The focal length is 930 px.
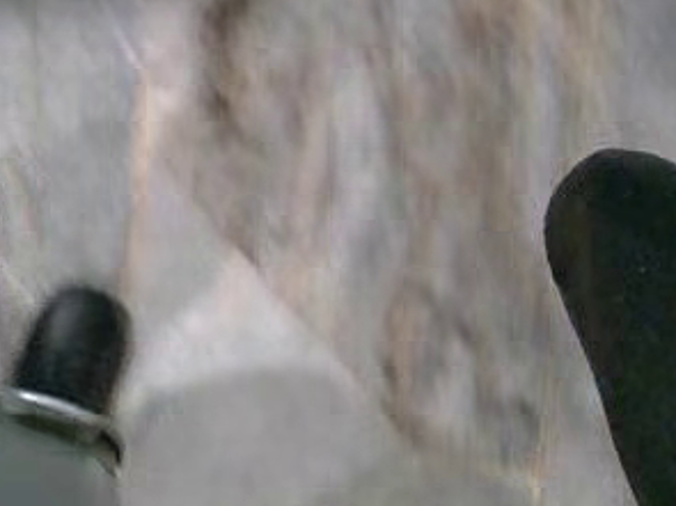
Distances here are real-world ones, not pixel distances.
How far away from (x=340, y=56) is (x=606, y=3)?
19.2 cm

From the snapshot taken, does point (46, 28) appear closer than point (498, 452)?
Yes

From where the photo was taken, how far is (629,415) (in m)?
0.09

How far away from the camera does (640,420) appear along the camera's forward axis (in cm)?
9.1

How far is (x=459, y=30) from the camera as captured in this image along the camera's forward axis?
650 mm

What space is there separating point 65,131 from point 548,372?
381 millimetres

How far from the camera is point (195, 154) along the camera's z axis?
0.62m

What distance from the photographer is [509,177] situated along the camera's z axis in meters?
0.68

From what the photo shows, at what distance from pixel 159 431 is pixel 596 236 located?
0.59 m

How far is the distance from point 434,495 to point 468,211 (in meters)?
0.20

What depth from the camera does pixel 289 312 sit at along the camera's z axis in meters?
0.66

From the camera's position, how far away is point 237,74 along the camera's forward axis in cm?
61.9

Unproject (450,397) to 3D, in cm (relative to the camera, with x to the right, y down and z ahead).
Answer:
(7.6, 10.1, 69.1)

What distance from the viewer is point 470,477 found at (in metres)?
0.70

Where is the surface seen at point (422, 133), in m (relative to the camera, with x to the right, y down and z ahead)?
(0.057, -0.083, 0.656)

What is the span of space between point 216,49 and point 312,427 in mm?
273

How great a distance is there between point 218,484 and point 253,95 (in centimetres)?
27.4

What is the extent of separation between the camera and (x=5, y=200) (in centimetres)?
59.7

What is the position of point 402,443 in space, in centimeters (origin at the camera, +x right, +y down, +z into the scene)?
(4.2, 13.3, 68.9)
